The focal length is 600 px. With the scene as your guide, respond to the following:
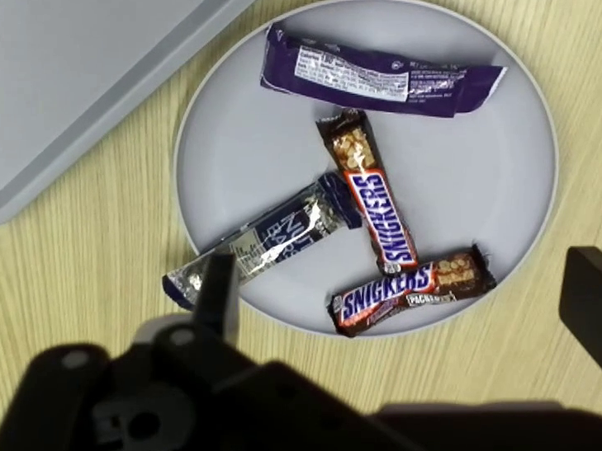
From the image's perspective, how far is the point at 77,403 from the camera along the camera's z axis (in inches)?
3.71

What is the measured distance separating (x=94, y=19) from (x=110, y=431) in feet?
1.112

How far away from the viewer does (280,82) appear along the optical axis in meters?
0.381

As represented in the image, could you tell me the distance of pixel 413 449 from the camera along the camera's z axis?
79 millimetres

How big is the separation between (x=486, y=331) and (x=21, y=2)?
0.422 metres

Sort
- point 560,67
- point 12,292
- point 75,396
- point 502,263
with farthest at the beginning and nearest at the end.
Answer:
point 12,292
point 502,263
point 560,67
point 75,396

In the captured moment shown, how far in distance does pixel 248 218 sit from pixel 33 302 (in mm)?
206

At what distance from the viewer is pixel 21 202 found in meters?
0.437

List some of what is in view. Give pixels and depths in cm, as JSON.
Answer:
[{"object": "round grey plate", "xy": [479, 179], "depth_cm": 42.9}, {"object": "silver-and-navy bar", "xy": [269, 239], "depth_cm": 43.1}, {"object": "long purple-wrapped bar", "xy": [376, 77], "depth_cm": 37.0}]

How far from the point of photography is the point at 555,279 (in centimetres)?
47.4

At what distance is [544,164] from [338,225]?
0.147 m

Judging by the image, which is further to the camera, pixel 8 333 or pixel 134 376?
pixel 8 333

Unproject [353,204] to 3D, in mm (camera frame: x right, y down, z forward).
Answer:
(36, -15, 425)

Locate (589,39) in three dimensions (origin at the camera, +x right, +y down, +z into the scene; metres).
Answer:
(0.181, -0.117, 0.380)

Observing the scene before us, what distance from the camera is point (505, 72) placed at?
15.09 inches

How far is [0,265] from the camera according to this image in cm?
48.7

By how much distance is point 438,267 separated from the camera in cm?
44.8

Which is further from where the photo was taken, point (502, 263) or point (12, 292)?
point (12, 292)
